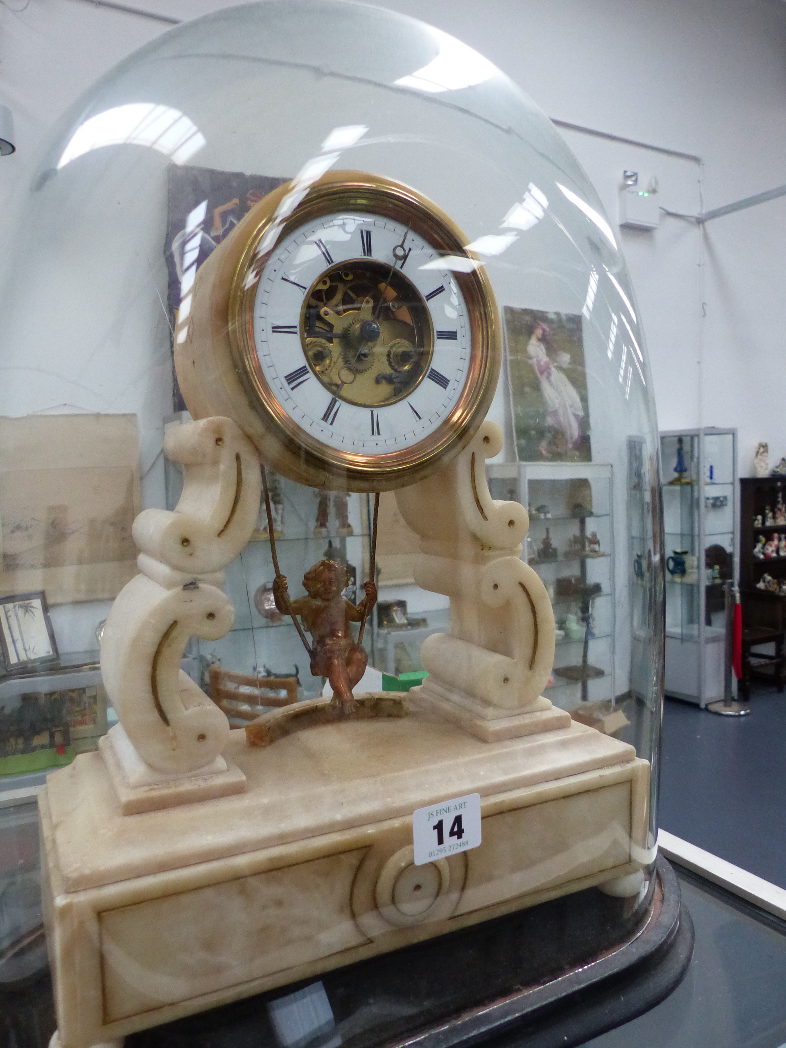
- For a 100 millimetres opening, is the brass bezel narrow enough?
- no
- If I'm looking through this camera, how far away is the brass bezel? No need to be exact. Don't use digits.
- four hundred seventy-six millimetres
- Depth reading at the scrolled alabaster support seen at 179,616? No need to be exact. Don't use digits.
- four hundred thirty-four millimetres
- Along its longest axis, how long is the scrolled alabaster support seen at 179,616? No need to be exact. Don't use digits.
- one hundred fifty-seven millimetres
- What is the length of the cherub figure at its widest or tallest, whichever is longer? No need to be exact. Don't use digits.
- sixty-six millimetres
